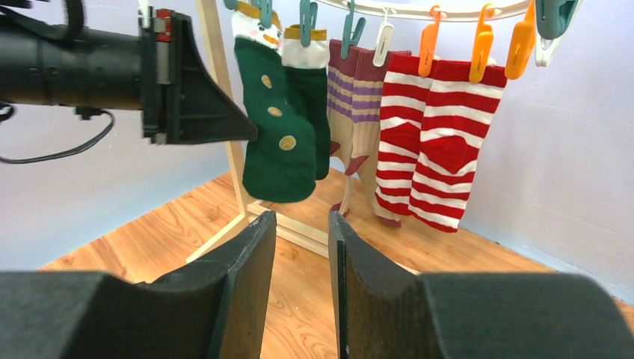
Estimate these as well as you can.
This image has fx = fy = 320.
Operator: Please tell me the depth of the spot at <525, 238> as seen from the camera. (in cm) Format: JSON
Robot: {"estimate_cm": 52.0}
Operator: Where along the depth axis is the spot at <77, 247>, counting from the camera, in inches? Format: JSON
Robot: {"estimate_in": 23.3}
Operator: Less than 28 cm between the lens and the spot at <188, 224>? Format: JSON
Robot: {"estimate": false}
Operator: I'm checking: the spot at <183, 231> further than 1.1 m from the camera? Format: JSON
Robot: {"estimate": false}
